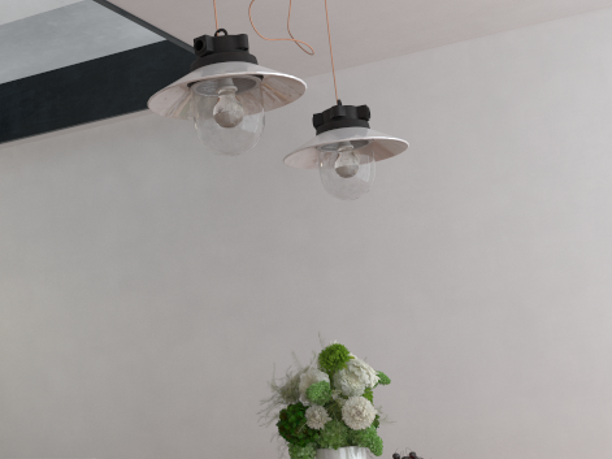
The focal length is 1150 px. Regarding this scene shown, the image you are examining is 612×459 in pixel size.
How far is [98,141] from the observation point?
5.76m

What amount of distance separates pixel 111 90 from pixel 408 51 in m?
1.46

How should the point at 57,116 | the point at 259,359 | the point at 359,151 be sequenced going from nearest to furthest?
the point at 359,151 → the point at 259,359 → the point at 57,116

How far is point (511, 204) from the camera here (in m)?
4.98

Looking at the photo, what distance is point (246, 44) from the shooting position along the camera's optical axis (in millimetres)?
2678

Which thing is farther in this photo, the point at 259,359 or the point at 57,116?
the point at 57,116

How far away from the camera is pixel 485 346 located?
16.3 ft

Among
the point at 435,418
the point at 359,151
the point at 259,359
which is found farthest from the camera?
the point at 259,359

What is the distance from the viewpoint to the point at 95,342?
18.5 feet

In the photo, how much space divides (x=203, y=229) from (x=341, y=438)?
2.66m

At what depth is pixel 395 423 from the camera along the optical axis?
5.06 meters

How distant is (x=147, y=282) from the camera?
219 inches

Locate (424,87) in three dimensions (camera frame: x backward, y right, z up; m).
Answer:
(-5.17, 0.51, 0.62)

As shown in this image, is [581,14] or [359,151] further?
[581,14]

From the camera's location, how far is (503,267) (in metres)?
4.96

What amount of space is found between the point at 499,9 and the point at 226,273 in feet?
5.57

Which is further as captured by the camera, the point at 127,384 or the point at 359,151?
the point at 127,384

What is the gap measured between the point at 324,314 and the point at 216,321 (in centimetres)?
54

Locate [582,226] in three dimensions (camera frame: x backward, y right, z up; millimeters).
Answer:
(-4869, 1118, 6)

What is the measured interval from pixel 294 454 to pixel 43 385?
307 cm

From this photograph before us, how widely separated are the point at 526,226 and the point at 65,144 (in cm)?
235

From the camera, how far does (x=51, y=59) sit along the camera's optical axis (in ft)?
18.3

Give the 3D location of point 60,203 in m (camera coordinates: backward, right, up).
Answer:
(-5.80, -1.25, 0.14)
